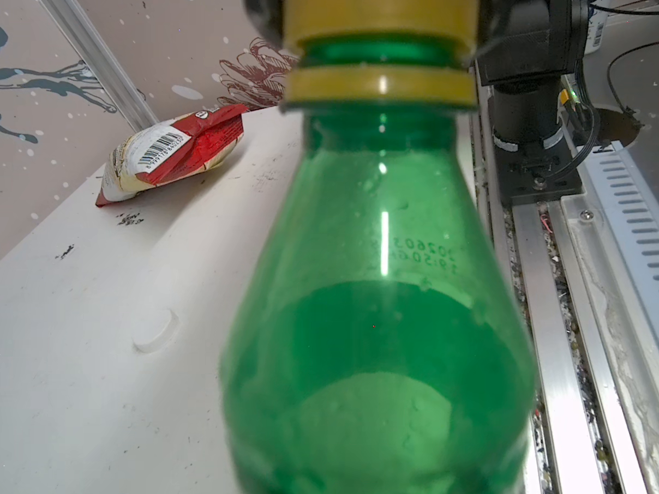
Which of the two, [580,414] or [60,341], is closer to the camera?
[580,414]

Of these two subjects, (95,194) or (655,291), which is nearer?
(655,291)

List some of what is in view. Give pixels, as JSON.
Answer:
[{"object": "yellow ring", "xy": [380, 87]}]

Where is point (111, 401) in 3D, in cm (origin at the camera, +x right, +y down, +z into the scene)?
(-18.3, 12.4, 34.7)

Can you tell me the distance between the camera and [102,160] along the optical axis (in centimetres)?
83.1

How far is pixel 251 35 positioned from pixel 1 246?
52.9 centimetres

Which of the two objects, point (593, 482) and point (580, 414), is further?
point (580, 414)

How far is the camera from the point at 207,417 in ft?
0.978

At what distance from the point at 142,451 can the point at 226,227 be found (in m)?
0.245

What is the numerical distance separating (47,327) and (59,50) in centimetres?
57.0

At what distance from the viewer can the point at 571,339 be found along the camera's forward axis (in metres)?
0.235

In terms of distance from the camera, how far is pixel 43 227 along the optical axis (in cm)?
67.4

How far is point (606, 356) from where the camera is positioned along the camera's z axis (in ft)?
0.708

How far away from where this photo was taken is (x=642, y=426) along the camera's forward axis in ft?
0.606

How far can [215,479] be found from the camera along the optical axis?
262 millimetres

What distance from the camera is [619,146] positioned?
0.327m

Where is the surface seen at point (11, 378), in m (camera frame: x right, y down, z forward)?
(-0.316, 0.124, 0.421)

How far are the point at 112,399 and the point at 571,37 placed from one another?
1.579ft
